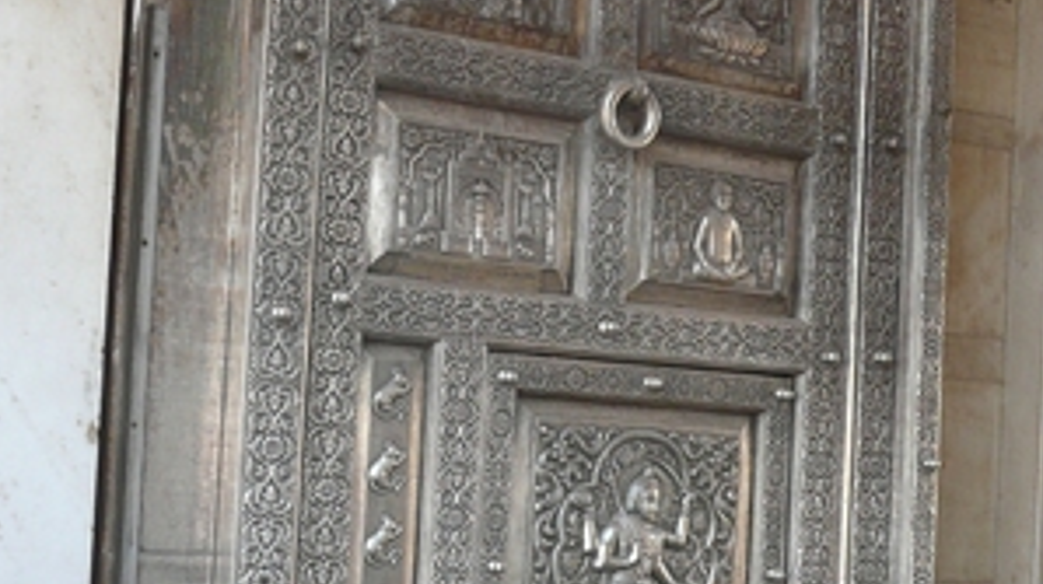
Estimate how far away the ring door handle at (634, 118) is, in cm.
296.1
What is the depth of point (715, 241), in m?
3.06
